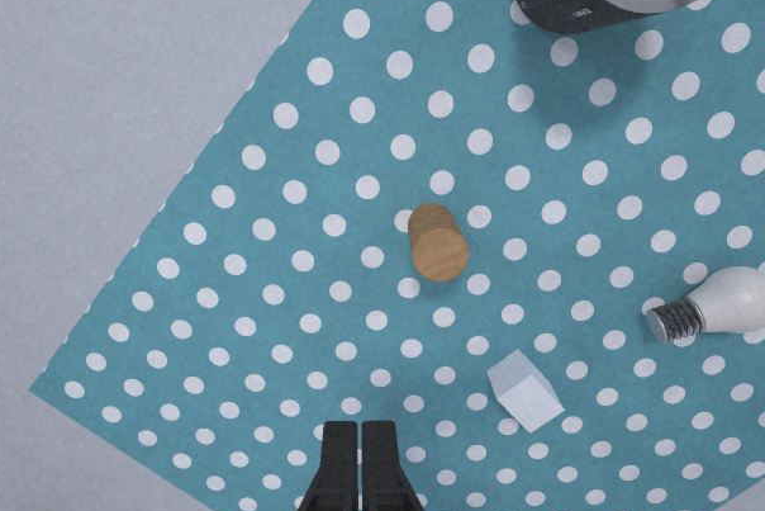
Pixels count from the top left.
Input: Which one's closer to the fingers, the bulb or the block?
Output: the block
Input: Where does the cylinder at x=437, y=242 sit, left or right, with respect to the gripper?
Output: right
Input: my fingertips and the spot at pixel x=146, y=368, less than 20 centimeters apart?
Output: no
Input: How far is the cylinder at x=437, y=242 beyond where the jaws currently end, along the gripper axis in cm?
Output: 16.2 centimeters
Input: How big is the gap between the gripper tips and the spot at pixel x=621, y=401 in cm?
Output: 33.4 centimeters
